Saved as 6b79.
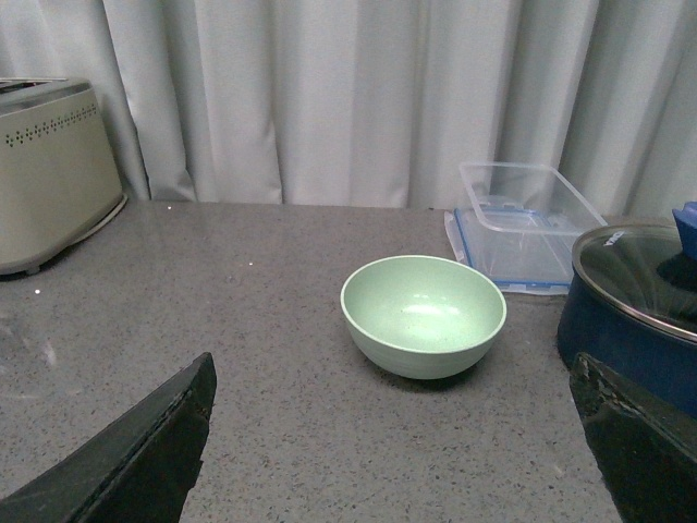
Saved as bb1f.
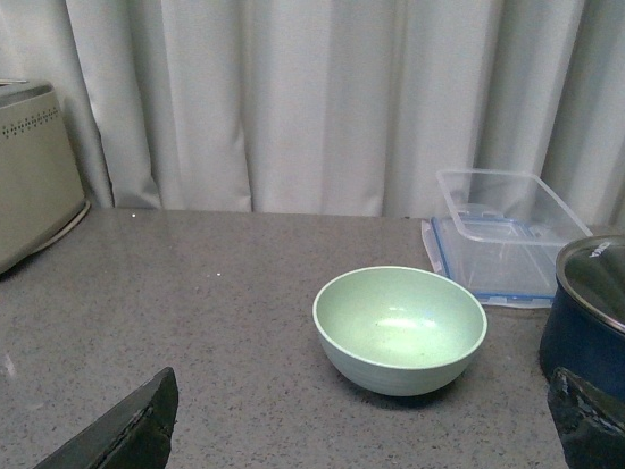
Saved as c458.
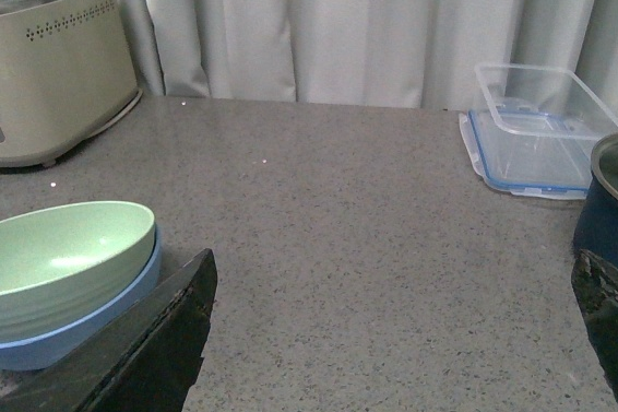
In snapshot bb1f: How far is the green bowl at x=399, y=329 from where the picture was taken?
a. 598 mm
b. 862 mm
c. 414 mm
c
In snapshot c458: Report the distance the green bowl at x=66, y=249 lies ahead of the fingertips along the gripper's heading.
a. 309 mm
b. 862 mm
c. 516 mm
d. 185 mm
d
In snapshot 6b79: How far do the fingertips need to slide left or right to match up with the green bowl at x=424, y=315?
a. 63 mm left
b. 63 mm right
b
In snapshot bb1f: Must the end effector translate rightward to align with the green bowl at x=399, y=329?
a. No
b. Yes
b
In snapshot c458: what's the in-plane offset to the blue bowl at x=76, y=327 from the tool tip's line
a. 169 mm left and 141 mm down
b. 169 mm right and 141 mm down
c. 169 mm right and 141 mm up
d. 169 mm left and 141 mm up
a
